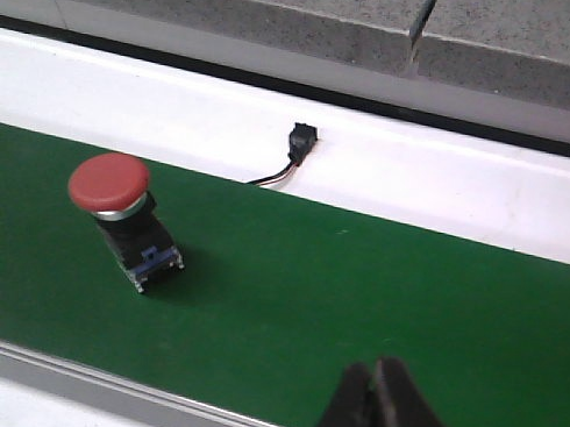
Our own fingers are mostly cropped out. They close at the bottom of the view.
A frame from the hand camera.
Distance, please: fingertips to the red button.
1. 43.3 centimeters 2. 21.1 centimeters 3. 30.3 centimeters
Answer: 2. 21.1 centimeters
